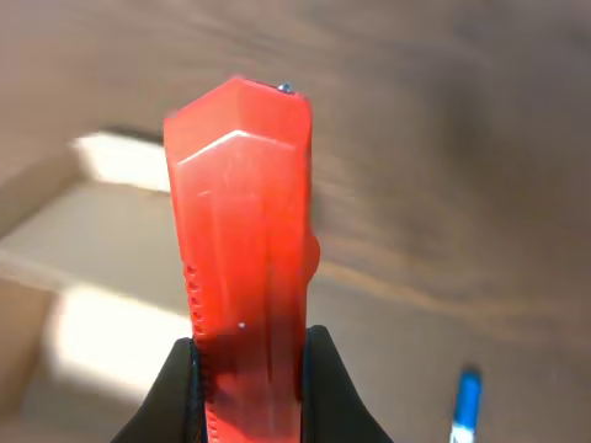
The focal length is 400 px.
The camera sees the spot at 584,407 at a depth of thirteen inches.
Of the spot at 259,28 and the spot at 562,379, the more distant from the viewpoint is the spot at 259,28.
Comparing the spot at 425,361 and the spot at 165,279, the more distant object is the spot at 425,361.
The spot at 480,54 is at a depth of fifteen inches.
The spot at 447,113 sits fifteen inches from the camera.
